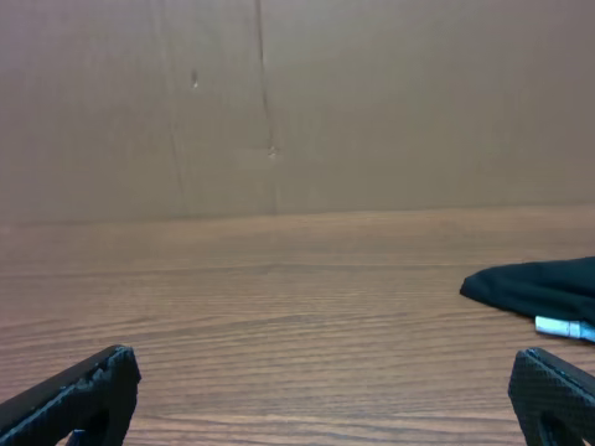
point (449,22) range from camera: 20.6 inches.
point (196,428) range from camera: 11.9 inches.
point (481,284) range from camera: 15.8 inches.
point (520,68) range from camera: 21.1 inches.
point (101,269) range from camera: 21.2 inches.
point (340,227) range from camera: 23.2 inches.
